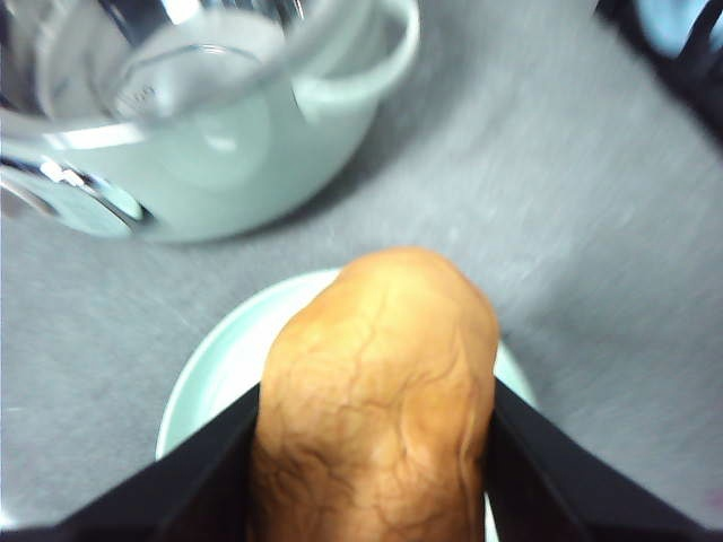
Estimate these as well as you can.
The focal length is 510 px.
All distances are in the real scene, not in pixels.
1. Please determine how far apart point (252, 501) and point (575, 25) are.
Somewhere around 0.383 metres.
2. How much distance lies between point (489, 253) and point (101, 434), point to point?
It comes to 0.257 metres.
3. What's the depth of point (252, 501) in this frame?
I'd estimate 0.096 metres.
4. How much is the distance from point (677, 143) to point (48, 312)?
Approximately 0.418 metres.
